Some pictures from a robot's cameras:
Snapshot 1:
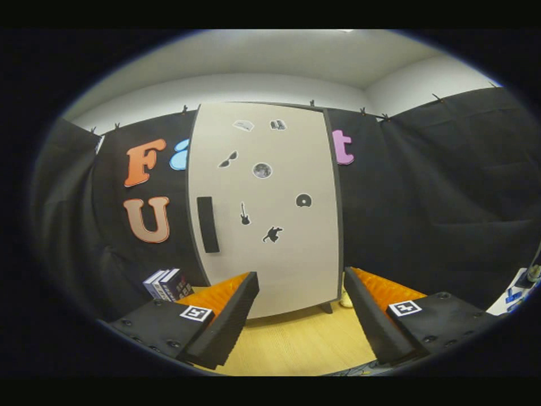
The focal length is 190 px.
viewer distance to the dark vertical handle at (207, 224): 0.353 m.
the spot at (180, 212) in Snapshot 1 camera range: 0.894 m.
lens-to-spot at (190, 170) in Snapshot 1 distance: 0.349 m.
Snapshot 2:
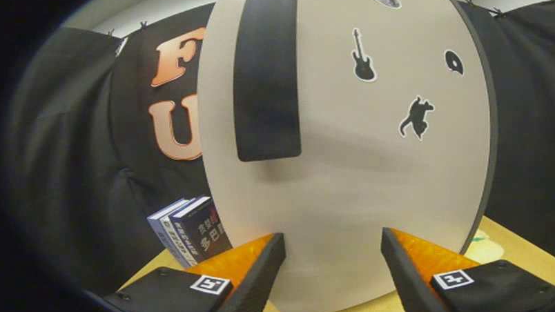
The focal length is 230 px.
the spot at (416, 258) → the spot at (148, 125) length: 1.035 m.
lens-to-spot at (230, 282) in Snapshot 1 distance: 0.129 m.
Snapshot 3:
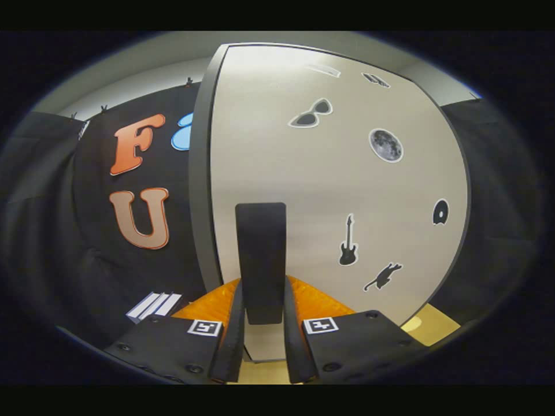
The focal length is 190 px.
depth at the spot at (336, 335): 0.064 m.
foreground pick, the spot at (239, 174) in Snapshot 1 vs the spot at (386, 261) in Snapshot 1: The spot at (239, 174) in Snapshot 1.
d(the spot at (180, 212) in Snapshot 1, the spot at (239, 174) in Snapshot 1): 0.677 m.
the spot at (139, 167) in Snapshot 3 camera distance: 0.725 m.
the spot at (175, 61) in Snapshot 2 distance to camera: 0.814 m.
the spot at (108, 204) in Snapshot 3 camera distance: 0.685 m.
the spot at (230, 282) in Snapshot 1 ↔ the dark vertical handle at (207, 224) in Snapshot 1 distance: 0.244 m.
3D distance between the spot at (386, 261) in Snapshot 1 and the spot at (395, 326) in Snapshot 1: 1.250 m.
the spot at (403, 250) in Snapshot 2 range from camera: 0.104 m.
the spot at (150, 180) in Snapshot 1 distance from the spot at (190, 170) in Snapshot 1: 0.739 m.
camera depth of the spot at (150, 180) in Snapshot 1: 0.878 m.
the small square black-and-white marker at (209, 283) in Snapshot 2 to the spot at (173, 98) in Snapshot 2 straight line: 0.905 m.
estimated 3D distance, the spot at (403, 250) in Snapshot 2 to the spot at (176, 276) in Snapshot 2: 0.120 m.
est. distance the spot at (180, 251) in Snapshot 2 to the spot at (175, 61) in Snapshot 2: 0.811 m.
